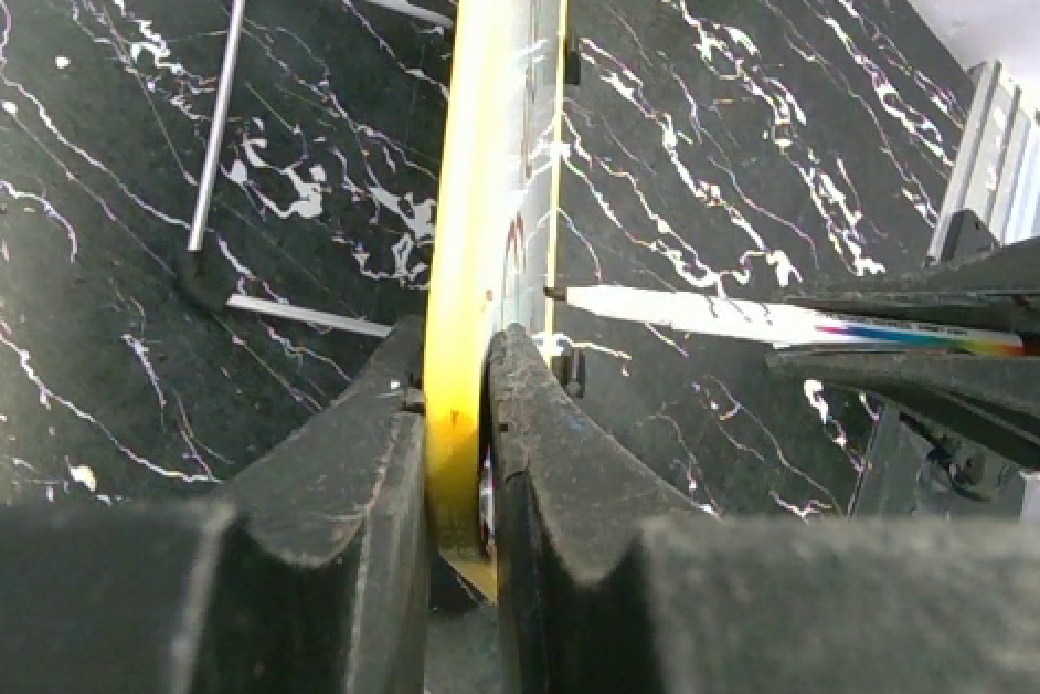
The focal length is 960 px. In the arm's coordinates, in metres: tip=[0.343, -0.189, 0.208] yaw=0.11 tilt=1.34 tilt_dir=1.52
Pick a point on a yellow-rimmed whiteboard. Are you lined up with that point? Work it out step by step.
Yellow-rimmed whiteboard: at (500, 171)
Spot straight below the gripper: (112, 490)
Gap right in the picture ≈ -0.013 m, ignoring height (the point only appears right of the landing spot because of the viewpoint)
Gap up in the picture ≈ 0.013 m
Picture right, in the arm's axes = (cos(yaw), sin(yaw)) = (cos(0.11), sin(0.11)) = (0.994, 0.110)
Picture up, in the arm's axes = (-sin(yaw), cos(yaw)) = (-0.110, 0.994)
Move = gap right · picture right + gap up · picture up = -0.013 · (0.994, 0.110) + 0.013 · (-0.110, 0.994) = (-0.014, 0.011) m
New position = tip + move = (0.343, -0.189) + (-0.014, 0.011) = (0.329, -0.178) m
Distance to move = √((-0.014)² + 0.011²) = 0.018 m
Lined up (within 0.02 m)? 0.018 < 0.02, so yes
